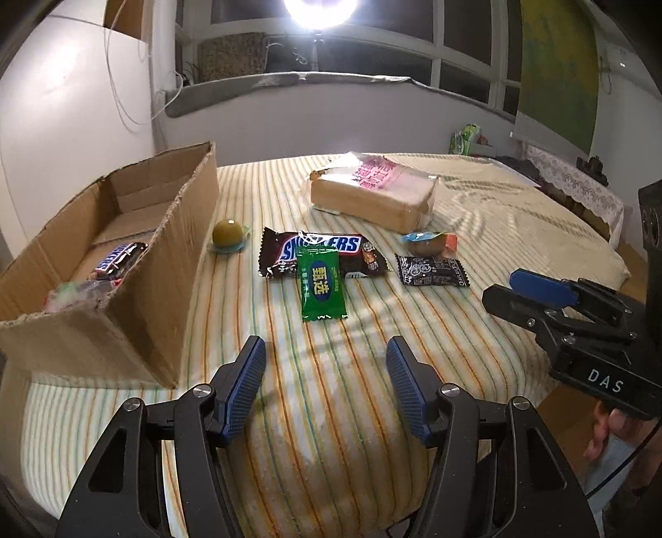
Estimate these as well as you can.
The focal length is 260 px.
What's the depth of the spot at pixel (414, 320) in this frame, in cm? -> 13.5 cm
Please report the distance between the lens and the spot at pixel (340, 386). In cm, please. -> 10.5 cm
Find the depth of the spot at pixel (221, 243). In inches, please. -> 7.0 in
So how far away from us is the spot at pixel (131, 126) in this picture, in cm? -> 40.6 cm
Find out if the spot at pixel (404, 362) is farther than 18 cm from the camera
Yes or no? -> No
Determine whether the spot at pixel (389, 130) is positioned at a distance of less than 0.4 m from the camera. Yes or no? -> No
